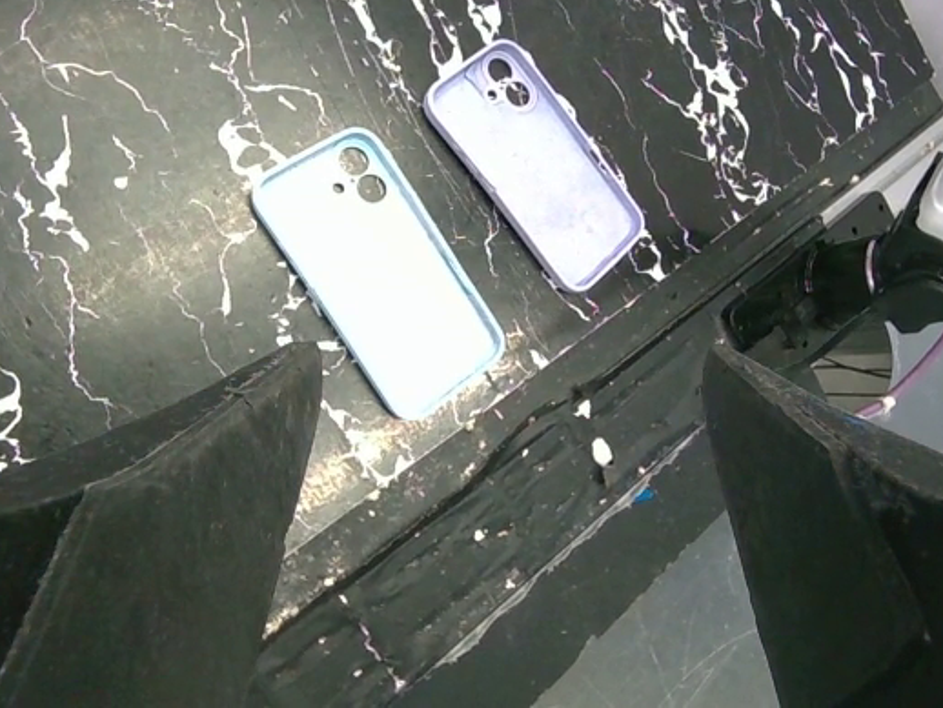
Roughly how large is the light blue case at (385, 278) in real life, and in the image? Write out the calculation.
True size ≈ 15.3 cm
Edges: (302, 153), (460, 389)
Size in the image = √((460 − 302)² + (389 − 153)²) = 284 px
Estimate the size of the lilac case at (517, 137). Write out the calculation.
True size ≈ 15.1 cm
Edges: (463, 67), (614, 262)
Size in the image = √((614 − 463)² + (262 − 67)²) = 247 px
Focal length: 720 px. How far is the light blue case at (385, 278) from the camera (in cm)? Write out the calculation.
Distance from the camera = focal length × true size ÷ size in the image = 720 × 15.3 ÷ 284 = 38.8 cm
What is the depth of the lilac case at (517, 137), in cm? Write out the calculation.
Distance from the camera = focal length × true size ÷ size in the image = 720 × 15.1 ÷ 247 = 44.0 cm
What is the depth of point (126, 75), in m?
0.345
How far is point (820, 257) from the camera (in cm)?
51.5
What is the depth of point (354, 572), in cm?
36.7
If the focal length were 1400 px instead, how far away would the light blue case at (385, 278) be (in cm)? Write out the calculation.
Distance from the camera = focal length × true size ÷ size in the image = 1400 × 15.3 ÷ 284 = 75.4 cm
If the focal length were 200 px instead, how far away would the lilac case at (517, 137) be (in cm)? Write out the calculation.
Distance from the camera = focal length × true size ÷ size in the image = 200 × 15.1 ÷ 247 = 12.2 cm
